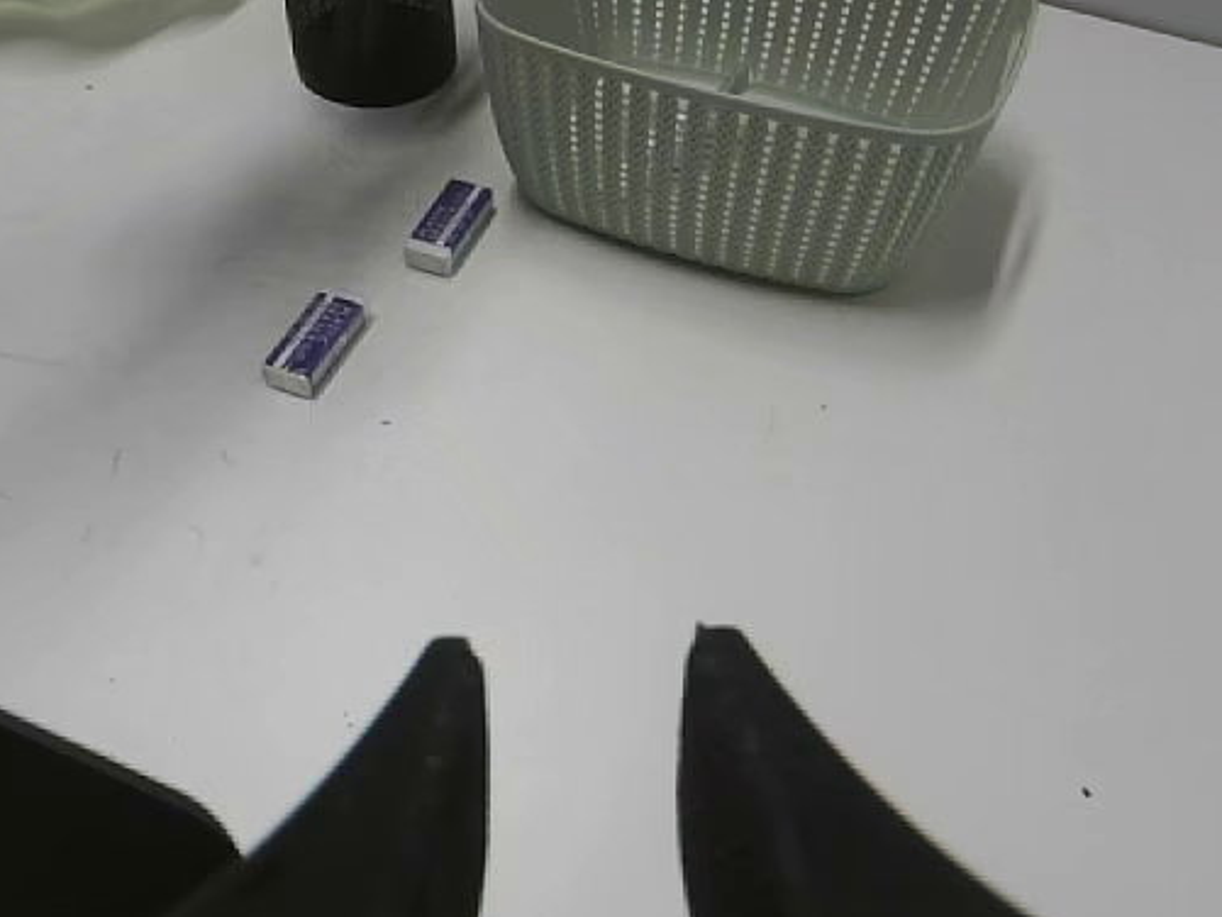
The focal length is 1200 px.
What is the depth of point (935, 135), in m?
0.41
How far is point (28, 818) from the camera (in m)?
1.12
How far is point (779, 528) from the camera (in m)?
0.42
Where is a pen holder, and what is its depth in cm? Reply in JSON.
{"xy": [364, 23], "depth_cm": 53.3}
